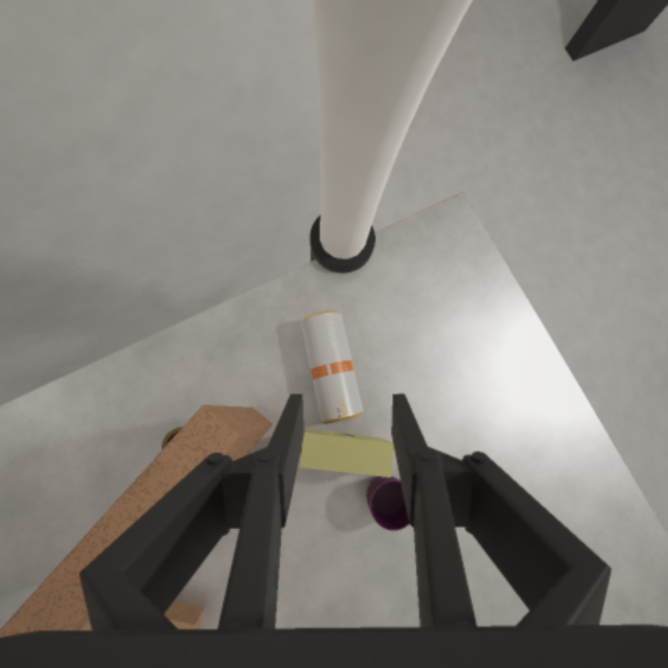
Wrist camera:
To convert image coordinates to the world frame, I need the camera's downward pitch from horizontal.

79 degrees

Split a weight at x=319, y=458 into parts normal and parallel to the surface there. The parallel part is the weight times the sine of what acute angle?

0 degrees

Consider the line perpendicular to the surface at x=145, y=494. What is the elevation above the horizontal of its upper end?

90 degrees

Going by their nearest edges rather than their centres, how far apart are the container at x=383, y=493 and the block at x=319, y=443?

0.009 meters

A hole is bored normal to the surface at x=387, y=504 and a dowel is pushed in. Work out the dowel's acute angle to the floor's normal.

0 degrees

